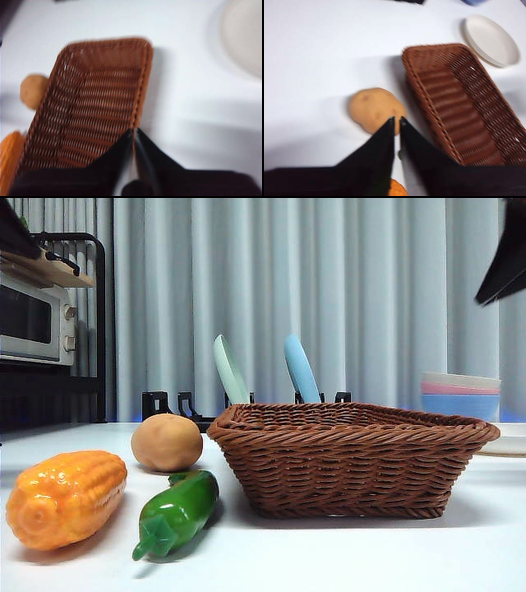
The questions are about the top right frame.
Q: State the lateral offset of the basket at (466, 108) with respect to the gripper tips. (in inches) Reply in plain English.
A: The lateral move that lines the hand up with the basket at (466, 108) is 5.7in right.
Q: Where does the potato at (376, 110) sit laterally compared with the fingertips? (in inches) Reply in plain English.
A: The lateral move that lines the hand up with the potato at (376, 110) is 1.2in left.
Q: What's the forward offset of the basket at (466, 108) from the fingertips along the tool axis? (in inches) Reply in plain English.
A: The fingertips would draw even with the basket at (466, 108) after a forward move of 11.5in.
